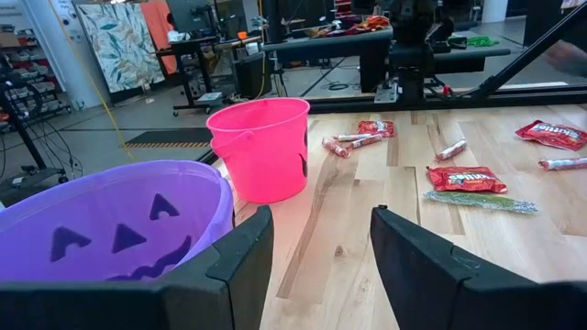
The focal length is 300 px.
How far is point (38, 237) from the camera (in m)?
0.218
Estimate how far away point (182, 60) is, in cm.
457.1
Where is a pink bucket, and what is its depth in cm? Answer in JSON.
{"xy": [251, 142], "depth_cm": 35.8}
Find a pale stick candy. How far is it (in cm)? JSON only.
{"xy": [492, 202], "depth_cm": 35.2}
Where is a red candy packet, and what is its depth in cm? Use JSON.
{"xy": [470, 179], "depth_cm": 39.1}
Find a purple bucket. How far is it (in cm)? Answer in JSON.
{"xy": [115, 225], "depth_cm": 25.4}
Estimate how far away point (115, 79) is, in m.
5.466
